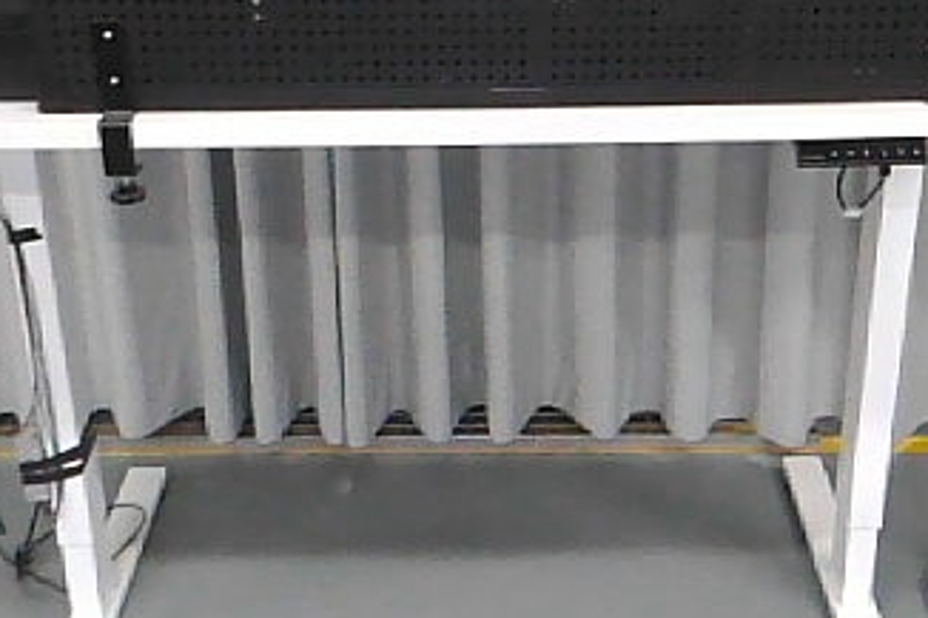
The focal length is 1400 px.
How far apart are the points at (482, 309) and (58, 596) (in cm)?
78.0
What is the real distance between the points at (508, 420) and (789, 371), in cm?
46.3
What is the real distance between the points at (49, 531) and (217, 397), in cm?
33.9
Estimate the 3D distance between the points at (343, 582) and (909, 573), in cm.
85.0
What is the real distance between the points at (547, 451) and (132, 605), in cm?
70.7
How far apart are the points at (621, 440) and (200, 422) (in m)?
0.718
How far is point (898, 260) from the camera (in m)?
1.722
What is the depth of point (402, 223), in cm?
224.3
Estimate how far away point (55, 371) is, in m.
1.790
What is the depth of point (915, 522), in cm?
220.8
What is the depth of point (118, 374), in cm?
231.8
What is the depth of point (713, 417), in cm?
231.4
